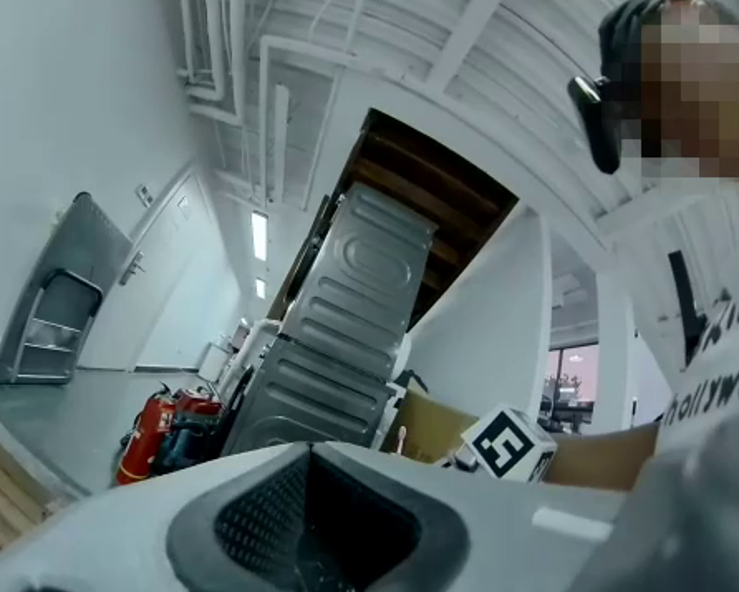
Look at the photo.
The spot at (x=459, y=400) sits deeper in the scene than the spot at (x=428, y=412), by 69 cm.
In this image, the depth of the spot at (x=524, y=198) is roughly 170 cm.
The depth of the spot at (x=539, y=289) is 154 cm.
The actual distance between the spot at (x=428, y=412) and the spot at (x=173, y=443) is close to 131 cm.
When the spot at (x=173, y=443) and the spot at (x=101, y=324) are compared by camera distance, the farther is the spot at (x=101, y=324).
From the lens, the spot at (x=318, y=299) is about 95 cm away.
